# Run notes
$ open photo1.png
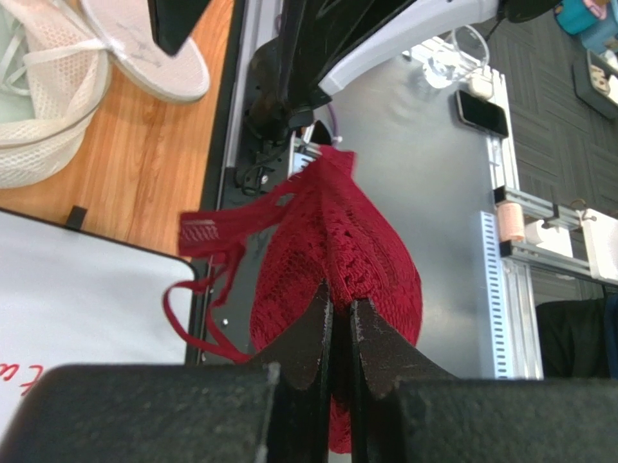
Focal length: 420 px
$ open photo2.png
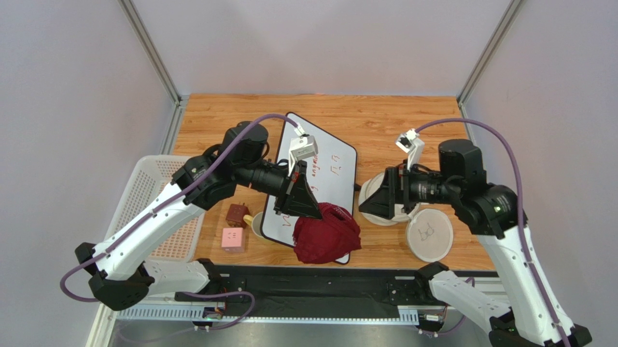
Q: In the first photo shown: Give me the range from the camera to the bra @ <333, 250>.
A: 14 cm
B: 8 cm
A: A
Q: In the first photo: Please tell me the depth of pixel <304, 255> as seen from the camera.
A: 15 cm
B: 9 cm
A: A
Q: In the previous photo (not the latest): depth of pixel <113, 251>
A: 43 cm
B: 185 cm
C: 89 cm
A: A
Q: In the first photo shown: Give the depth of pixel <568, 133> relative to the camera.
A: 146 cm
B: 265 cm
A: B
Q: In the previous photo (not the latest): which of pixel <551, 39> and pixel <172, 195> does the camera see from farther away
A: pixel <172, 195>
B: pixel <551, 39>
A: B
